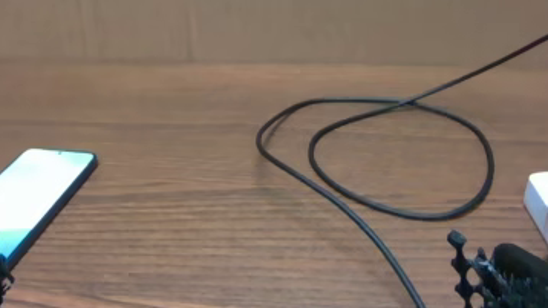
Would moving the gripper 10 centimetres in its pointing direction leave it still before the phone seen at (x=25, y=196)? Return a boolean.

True

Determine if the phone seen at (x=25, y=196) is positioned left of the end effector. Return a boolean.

True

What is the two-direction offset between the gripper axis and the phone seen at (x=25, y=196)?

Left 17.9 centimetres, down 17.4 centimetres

